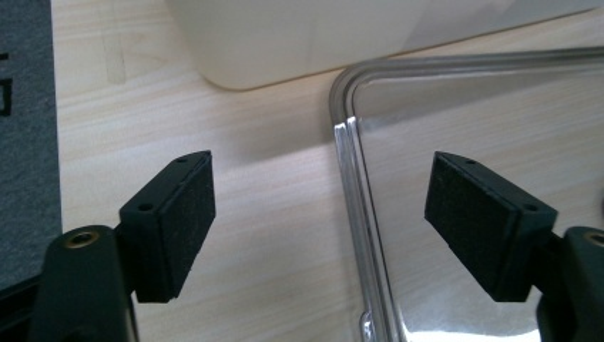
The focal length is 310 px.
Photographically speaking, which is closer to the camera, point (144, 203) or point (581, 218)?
point (144, 203)

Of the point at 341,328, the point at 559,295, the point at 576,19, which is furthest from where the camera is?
the point at 576,19

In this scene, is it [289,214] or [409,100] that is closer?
[289,214]

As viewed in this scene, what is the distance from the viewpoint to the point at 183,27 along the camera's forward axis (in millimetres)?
129

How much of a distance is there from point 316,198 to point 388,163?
4.2cm

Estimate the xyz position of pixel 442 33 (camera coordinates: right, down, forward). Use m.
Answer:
(0.080, -0.077, 0.173)

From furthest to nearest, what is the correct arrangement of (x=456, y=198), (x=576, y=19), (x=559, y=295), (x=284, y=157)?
(x=576, y=19), (x=284, y=157), (x=456, y=198), (x=559, y=295)

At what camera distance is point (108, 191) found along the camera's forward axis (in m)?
0.149

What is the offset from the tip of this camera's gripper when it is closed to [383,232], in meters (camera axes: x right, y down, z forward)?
(0.029, 0.023, 0.035)

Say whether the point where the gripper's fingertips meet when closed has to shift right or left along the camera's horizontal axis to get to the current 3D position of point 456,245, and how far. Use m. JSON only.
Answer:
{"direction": "right", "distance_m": 0.036}

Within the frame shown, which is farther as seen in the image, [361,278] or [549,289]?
[361,278]

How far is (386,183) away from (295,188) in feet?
0.152

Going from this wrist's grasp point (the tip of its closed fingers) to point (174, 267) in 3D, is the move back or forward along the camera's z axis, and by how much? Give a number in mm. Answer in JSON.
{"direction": "back", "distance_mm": 38}

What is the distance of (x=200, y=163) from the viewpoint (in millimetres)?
93

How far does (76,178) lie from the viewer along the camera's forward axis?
150mm

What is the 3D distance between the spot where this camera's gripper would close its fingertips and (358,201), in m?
0.044

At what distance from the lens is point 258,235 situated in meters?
0.147

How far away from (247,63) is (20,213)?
86.9 centimetres

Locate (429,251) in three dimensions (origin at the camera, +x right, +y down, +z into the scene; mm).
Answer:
(60, 38, 144)

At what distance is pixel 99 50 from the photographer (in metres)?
0.174

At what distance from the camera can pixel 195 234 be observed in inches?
3.45

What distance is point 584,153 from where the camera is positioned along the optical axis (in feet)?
0.542

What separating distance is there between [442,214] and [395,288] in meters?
0.056

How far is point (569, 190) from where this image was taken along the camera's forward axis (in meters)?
0.157

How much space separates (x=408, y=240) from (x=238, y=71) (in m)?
0.115

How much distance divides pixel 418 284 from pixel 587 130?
0.439ft

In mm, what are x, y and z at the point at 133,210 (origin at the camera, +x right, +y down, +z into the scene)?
(-37, 9, 68)
